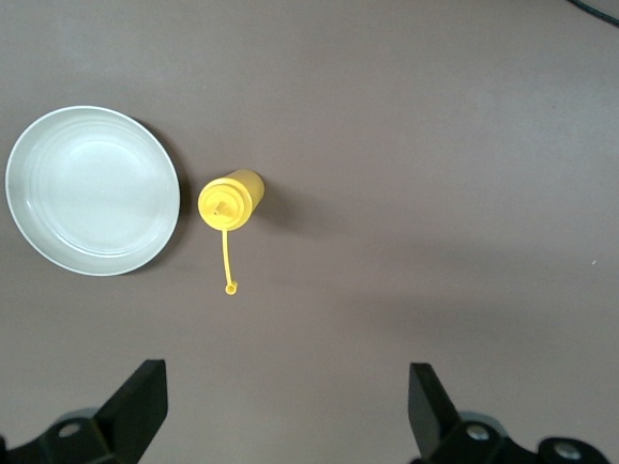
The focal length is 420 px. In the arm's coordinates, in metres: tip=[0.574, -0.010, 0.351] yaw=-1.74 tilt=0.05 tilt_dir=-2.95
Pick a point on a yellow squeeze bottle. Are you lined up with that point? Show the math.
Yellow squeeze bottle: pixel (230, 200)
Spot straight below the gripper: (301, 223)
Error right in the picture ≈ -0.059 m
Error up in the picture ≈ 0.046 m
Picture right, in the arm's axes = (cos(yaw), sin(yaw)) = (cos(-1.74), sin(-1.74)) = (-0.168, -0.986)
Picture up, in the arm's axes = (-sin(yaw), cos(yaw)) = (0.986, -0.168)
Move = error right × picture right + error up × picture up = -0.059 × (-0.168, -0.986) + 0.046 × (0.986, -0.168) = (0.055, 0.050) m
New position = tip + move = (0.574, -0.010) + (0.055, 0.050) = (0.629, 0.040) m
Distance to move = √(0.055² + 0.050²) = 0.074 m
Lined up (within 0.02 m)? 0.074 ≥ 0.02, so no
